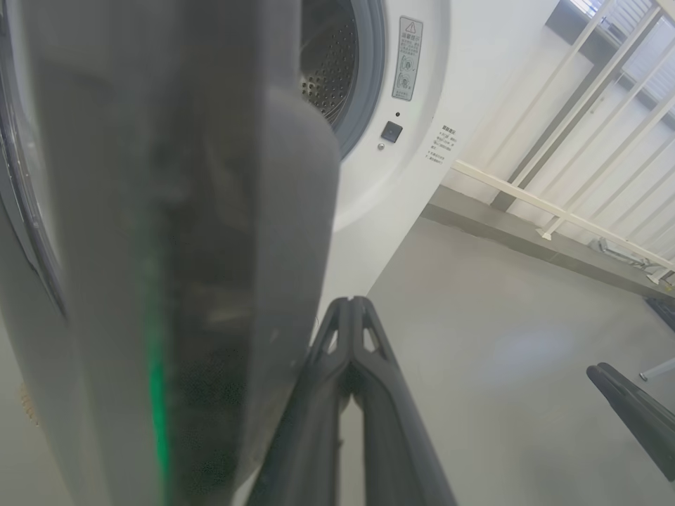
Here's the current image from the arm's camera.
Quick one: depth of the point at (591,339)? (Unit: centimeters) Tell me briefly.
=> In this image, the depth of the point at (591,339) is roughly 115.0 centimeters.
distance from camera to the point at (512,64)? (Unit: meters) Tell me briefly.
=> The distance between the lens and the point at (512,64) is 0.353 meters.
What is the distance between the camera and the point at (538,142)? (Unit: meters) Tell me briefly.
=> The point at (538,142) sits 1.226 meters from the camera.
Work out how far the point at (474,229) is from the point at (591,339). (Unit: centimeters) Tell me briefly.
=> Measured in 3D, the distance from the point at (474,229) to the point at (591,339) is 56.1 centimeters.
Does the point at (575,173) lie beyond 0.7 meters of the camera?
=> yes
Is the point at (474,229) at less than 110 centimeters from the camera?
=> no
